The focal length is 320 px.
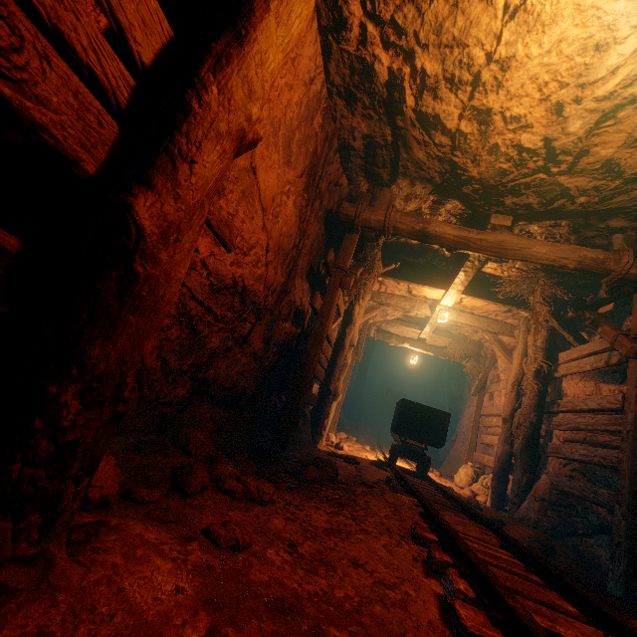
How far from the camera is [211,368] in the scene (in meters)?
3.38

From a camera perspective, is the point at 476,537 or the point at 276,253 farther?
the point at 276,253

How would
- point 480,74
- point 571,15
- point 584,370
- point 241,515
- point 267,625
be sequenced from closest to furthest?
point 267,625 < point 241,515 < point 571,15 < point 480,74 < point 584,370

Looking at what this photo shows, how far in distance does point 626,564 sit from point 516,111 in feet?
16.5

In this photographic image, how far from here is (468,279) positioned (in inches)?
247

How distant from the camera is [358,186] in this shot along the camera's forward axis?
18.3 ft

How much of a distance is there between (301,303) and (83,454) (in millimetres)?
4233

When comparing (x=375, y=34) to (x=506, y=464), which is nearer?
(x=375, y=34)

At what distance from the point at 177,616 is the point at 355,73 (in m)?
4.78

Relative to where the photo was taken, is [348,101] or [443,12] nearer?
[443,12]

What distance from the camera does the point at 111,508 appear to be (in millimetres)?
1431

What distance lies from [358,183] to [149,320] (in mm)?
5077

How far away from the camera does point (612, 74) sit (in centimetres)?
290

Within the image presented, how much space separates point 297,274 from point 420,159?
7.88 feet

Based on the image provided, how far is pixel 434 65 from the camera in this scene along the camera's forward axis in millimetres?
3309

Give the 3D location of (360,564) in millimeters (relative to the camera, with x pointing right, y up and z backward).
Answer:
(258, -1502, -1941)

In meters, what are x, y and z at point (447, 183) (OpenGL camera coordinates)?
(1.89, 1.98, -4.67)

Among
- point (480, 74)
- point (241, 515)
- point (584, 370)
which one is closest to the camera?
point (241, 515)

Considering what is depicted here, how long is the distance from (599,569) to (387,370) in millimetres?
17485

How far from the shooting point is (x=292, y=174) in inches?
150

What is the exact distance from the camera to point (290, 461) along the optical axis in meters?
4.40

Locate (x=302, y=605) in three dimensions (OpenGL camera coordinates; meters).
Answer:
(-0.07, -1.27, -1.41)

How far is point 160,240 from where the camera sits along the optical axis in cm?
117
